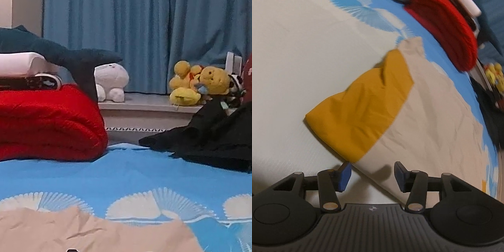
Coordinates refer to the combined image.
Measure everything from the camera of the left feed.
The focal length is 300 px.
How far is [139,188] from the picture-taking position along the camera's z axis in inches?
33.66

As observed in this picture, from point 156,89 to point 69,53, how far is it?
1105 millimetres

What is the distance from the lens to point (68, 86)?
4.115ft

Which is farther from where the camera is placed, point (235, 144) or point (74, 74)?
point (74, 74)

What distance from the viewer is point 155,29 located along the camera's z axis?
217.7cm

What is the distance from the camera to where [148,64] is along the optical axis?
7.267 ft

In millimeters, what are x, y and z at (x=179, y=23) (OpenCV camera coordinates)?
(400, -778, 2170)

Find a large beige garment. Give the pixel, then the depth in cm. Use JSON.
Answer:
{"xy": [29, 244], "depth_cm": 42.6}

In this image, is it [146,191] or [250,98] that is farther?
[250,98]

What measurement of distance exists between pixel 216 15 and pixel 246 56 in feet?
1.279

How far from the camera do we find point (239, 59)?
1975 mm

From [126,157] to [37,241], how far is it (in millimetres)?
703

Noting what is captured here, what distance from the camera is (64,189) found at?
840 millimetres

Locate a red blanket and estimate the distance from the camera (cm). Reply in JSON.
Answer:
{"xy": [33, 126], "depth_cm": 103.5}

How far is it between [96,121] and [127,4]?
54.00 inches

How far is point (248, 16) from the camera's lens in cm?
210.5

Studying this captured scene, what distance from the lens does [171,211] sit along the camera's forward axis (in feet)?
2.322

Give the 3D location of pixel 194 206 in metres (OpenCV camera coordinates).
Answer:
(0.175, 0.200, 0.736)

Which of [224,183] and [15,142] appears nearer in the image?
[224,183]
